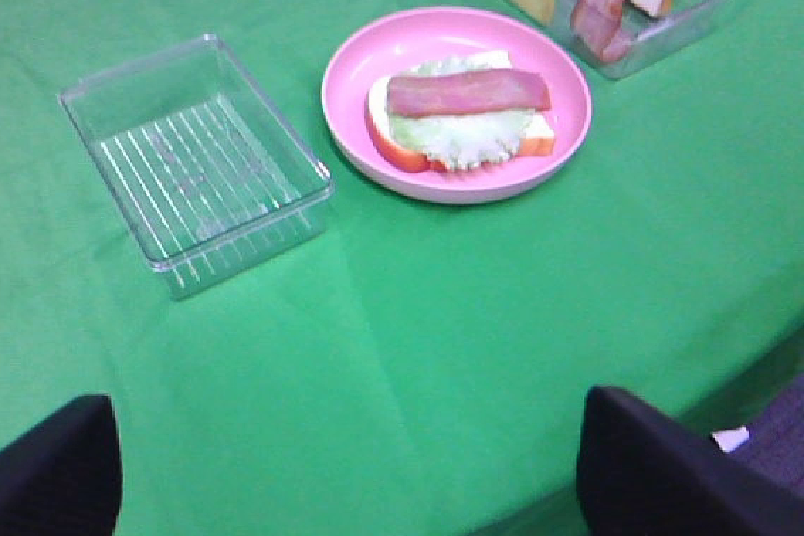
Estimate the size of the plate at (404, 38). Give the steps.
Actual size ≈ 20.8 cm
Edges: (322, 105), (590, 105)
Size in pixels = 590 - 322 = 268 px
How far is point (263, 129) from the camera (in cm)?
54.8
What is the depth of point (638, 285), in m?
0.482
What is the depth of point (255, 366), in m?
0.444
